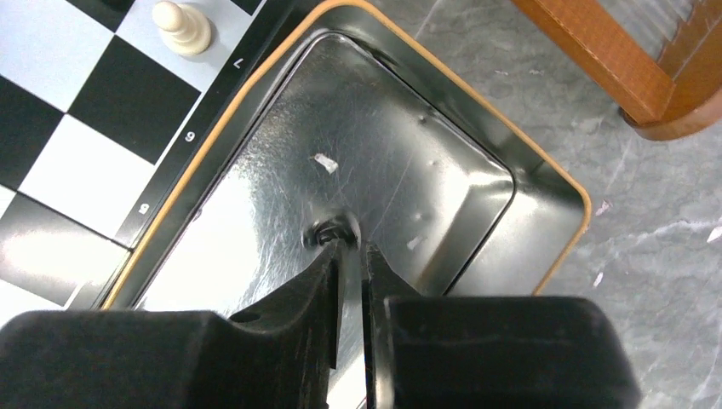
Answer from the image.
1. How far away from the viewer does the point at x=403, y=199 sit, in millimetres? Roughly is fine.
166 mm
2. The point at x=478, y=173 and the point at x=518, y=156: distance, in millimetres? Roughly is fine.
30 mm
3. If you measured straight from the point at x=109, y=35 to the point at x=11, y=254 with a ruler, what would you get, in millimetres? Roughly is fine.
85 mm
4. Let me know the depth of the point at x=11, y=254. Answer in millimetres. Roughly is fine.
130 mm
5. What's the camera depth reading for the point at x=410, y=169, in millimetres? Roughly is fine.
164 mm
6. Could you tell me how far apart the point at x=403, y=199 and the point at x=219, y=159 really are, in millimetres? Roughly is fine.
78 mm
